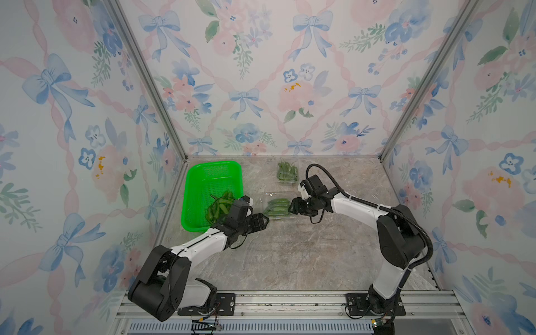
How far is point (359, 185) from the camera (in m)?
1.103
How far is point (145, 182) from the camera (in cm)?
89.7
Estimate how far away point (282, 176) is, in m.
1.101
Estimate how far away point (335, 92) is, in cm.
96.7
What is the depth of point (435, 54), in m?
0.834
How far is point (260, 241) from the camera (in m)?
0.913
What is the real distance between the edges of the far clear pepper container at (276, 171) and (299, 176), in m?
0.128
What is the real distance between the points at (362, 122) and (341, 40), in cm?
42.5
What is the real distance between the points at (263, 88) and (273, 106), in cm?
10.2
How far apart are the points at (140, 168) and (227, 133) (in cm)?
45.7
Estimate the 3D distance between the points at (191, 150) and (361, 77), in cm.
97.0
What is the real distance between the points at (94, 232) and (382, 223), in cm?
81.1
